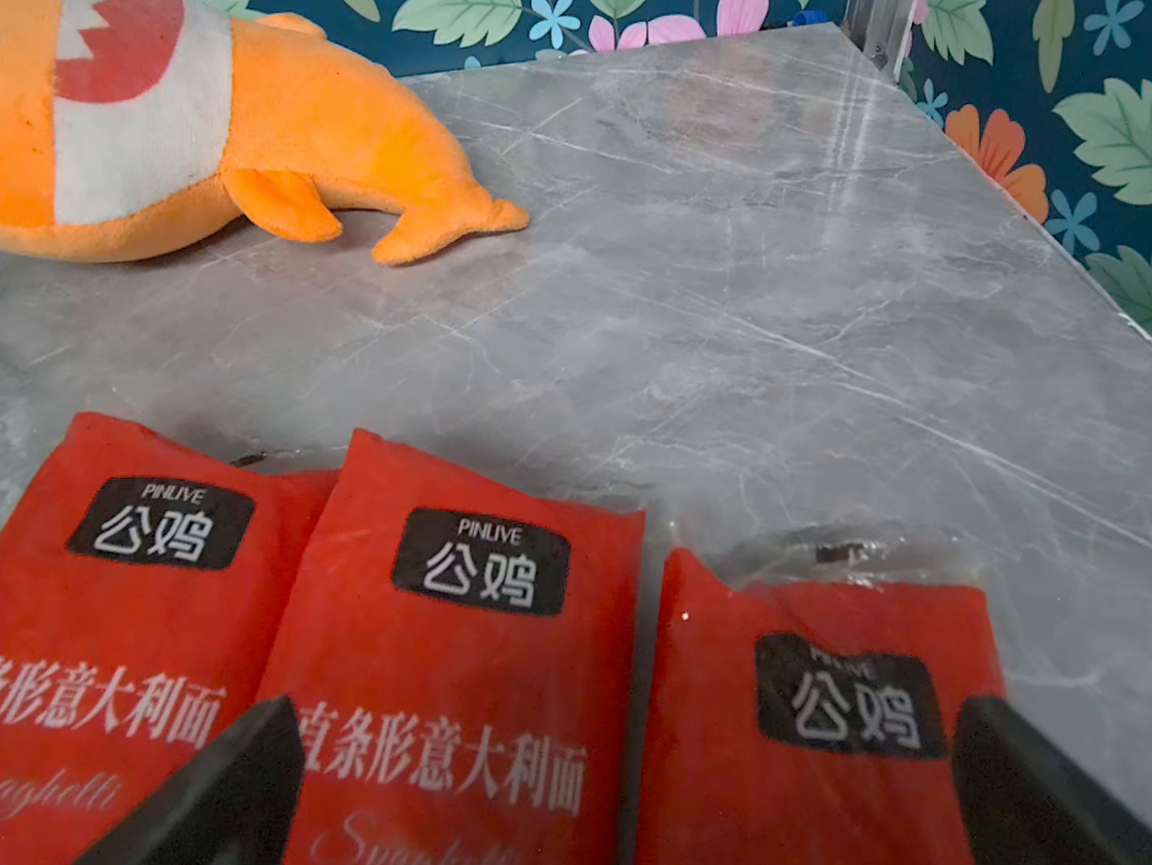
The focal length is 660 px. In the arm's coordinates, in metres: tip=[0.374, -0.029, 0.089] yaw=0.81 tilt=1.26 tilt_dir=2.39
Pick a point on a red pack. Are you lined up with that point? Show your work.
Red pack: pixel (448, 662)
Going straight down, the gripper lands at: (625, 837)
Gap right in the image ~ -0.038 m
Gap up in the image ~ 0.029 m
Image right, in the arm's axes = (cos(yaw), sin(yaw)) = (cos(0.81), sin(0.81)) = (0.689, 0.724)
Image up, in the arm's axes = (-sin(yaw), cos(yaw)) = (-0.724, 0.689)
Move = gap right * image right + gap up * image up = -0.038 * (0.689, 0.724) + 0.029 * (-0.724, 0.689) = (-0.047, -0.008) m
Goal = tip + move = (0.374, -0.029) + (-0.047, -0.008) = (0.327, -0.037) m
Length of the move = sqrt((-0.047)**2 + (-0.008)**2) = 0.048 m
Lined up (within 0.02 m)? 0.048 >= 0.02, so no
